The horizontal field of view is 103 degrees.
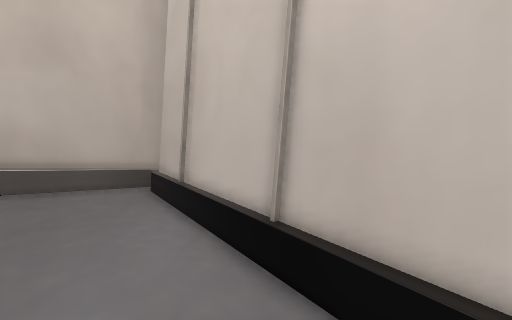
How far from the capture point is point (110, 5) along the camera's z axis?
0.833 meters

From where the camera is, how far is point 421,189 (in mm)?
225

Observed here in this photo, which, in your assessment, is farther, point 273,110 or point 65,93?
point 65,93

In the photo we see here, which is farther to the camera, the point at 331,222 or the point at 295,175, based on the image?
the point at 295,175

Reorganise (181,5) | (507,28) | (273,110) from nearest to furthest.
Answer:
(507,28), (273,110), (181,5)

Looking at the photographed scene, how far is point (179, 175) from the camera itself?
26.54 inches

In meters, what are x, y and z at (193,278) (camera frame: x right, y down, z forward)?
(-0.097, 0.183, 0.319)

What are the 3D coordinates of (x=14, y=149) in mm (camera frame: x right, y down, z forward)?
(-815, -35, 697)

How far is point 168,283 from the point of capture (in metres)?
0.303

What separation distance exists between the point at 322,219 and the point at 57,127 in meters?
0.970

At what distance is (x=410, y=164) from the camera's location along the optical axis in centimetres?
23.3

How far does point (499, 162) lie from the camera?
0.607 ft

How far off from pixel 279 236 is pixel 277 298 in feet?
0.274

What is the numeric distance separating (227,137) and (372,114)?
32.3 cm

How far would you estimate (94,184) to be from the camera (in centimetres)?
80.2

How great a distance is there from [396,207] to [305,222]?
13.3 cm

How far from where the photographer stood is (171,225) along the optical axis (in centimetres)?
51.8

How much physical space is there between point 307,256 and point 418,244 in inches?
5.23

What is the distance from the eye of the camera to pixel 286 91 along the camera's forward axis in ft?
1.169

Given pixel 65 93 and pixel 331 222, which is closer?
pixel 331 222

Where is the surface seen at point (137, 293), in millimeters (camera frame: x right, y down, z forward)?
(-160, 180, 279)

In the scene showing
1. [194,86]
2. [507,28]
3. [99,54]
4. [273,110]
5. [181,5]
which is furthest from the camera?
[99,54]

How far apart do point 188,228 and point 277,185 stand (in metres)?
0.279
